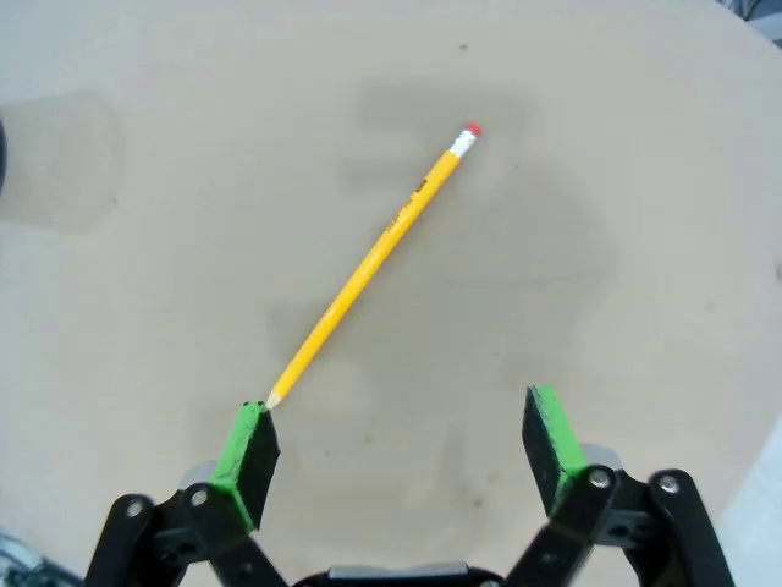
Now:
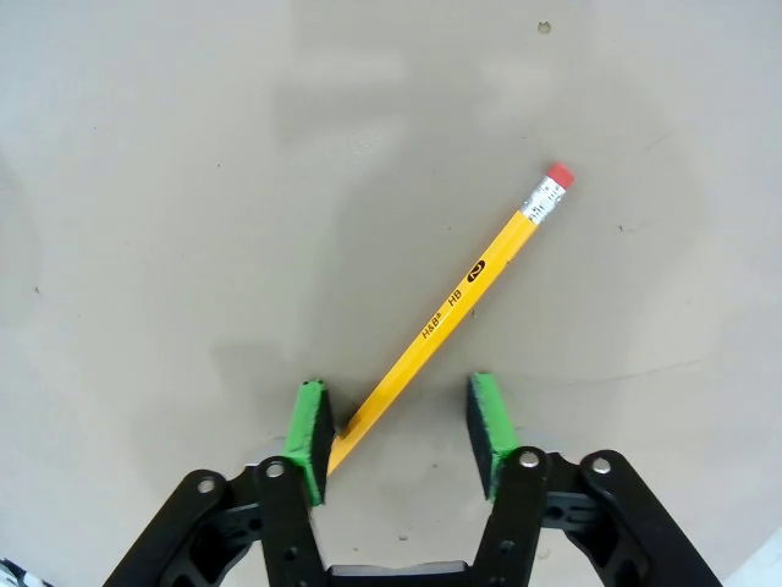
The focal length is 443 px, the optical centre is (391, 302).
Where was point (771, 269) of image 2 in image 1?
[649, 205]
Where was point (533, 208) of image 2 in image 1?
[457, 148]
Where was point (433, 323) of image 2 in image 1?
[395, 222]
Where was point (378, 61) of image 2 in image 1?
[369, 64]
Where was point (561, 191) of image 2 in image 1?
[474, 138]
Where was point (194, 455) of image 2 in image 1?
[209, 344]
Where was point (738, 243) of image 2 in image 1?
[613, 182]
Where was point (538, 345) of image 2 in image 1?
[467, 246]
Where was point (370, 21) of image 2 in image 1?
[367, 42]
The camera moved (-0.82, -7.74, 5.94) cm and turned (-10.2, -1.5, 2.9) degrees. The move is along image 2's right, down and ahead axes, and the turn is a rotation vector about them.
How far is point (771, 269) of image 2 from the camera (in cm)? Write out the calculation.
Match in image 1: (649, 205)
Lens distortion: too large to triangulate
Estimated depth ≈ 12.0 cm
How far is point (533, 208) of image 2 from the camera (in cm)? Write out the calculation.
Match in image 1: (457, 148)
Lens distortion: small
With the camera's turn undone = (457, 148) rotated by (10.2, 1.5, -2.9) degrees = (464, 48)
Disparity in y = 48 − 208 = -160 px
Pixels from centre = 48 − 302 = -254 px
Depth = (focal length × move down − pixels from centre × move ahead) ÷ disparity = (443 × (-7.74) − (-254) × 5.94) ÷ (-160) = (-3428.82 − (-1508.76)) ÷ (-160) = -1920.06 ÷ (-160) = 12.0 cm
